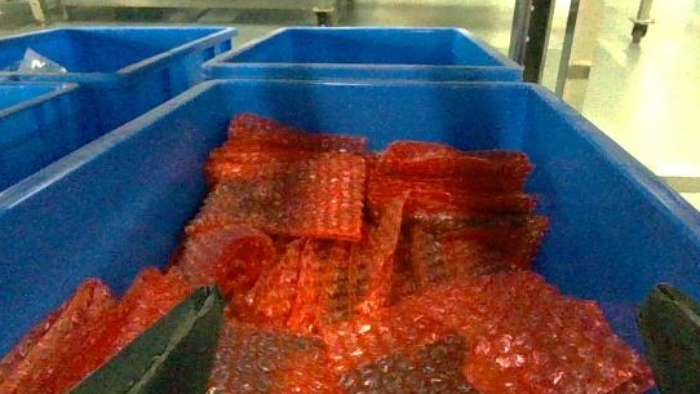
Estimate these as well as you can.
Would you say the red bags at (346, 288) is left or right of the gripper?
left
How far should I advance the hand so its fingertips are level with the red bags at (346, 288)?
about 18.2 cm
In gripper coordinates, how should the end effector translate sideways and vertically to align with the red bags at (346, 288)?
left 3.2 cm / down 15.9 cm
